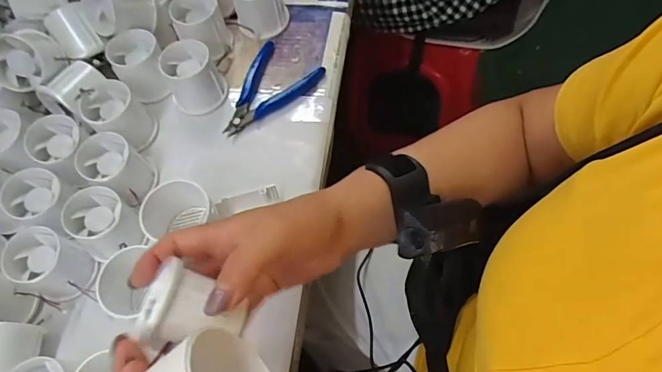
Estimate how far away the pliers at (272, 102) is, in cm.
43.4
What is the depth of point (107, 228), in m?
0.352
